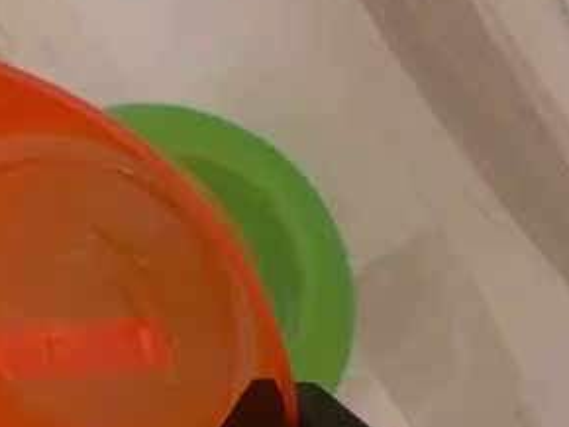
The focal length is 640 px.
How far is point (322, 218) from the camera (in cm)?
22.0
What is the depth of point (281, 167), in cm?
21.7
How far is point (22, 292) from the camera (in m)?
0.14
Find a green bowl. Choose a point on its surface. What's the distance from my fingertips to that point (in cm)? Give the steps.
Where the fingertips would meet: pixel (301, 406), depth ≈ 10.9 cm
Green bowl: pixel (301, 253), depth ≈ 22.0 cm
Ahead = object depth − fingertip depth = 22.0 − 10.9 = 11.1 cm
Right of the fingertips ≈ 1.1 cm
Down from the fingertips ≈ -3.4 cm
Total distance = √(ahead² + right² + down²) = √(11.1² + 1.1² + (-3.4)²) = 11.7 cm
